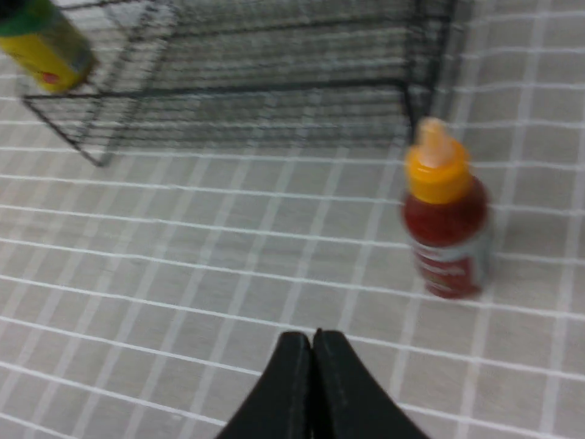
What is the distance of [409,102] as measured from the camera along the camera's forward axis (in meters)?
0.372

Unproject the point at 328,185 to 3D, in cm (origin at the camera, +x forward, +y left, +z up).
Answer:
(48.4, -3.2, 3.0)

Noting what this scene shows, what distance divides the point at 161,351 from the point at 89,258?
0.489 ft

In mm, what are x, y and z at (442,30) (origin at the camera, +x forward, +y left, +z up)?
(475, -127, 161)

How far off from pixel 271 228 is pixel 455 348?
0.614 feet

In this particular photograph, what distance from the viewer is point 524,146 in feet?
1.417

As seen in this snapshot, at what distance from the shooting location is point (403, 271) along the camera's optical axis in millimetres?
418

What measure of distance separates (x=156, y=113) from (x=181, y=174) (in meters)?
0.106

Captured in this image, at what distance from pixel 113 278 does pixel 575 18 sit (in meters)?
0.474

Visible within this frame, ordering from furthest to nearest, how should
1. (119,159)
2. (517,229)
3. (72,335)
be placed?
(119,159)
(72,335)
(517,229)

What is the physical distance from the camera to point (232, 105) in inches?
23.09

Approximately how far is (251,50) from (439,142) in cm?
39.4

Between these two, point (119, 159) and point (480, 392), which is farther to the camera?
point (119, 159)

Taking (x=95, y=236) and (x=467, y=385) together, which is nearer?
(x=467, y=385)

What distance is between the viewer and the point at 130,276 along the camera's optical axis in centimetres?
52.5

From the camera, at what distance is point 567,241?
383 millimetres

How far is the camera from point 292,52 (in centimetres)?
59.0

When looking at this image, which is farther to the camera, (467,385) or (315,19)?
(315,19)

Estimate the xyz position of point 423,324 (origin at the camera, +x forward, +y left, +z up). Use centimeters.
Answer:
(39.2, -9.3, -7.5)

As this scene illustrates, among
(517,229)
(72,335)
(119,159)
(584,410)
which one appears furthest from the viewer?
(119,159)

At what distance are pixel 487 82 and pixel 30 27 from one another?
374mm

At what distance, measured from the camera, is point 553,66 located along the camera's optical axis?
1.504 ft

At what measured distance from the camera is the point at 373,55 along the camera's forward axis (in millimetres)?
542
